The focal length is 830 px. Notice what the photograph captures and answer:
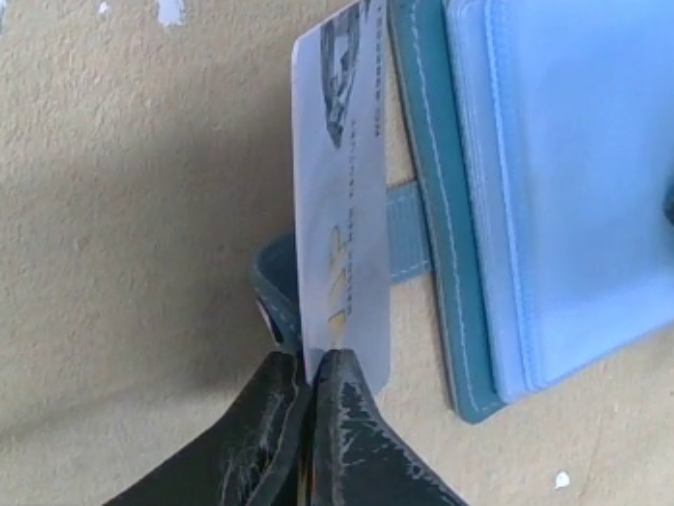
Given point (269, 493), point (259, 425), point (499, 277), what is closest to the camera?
point (269, 493)

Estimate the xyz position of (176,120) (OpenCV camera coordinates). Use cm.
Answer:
(-2.8, -2.3, 14.6)

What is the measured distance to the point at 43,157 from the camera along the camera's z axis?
13.7cm

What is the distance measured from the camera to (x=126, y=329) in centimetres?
15.3

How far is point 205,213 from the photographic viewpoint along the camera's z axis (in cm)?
15.4

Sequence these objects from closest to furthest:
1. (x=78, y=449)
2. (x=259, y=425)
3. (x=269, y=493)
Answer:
(x=269, y=493)
(x=259, y=425)
(x=78, y=449)

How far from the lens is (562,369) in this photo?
0.659 feet

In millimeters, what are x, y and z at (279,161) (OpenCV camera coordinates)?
(-11, -17, 158)

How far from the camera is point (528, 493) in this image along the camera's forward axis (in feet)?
0.731

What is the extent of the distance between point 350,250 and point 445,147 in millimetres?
35

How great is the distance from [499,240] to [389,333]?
0.031 meters

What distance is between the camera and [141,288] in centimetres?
15.2

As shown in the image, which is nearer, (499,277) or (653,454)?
(499,277)

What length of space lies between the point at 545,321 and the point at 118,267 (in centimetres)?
9.9

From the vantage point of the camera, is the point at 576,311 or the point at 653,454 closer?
the point at 576,311

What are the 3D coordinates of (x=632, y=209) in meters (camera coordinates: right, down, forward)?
(0.070, -0.010, 0.195)

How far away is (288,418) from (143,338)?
0.186 ft

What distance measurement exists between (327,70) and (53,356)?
7.0cm

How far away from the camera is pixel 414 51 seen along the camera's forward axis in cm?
16.0

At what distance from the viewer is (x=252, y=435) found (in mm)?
100

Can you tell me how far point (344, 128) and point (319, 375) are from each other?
41 mm

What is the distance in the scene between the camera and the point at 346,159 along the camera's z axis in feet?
0.460

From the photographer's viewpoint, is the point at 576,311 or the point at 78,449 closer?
the point at 78,449
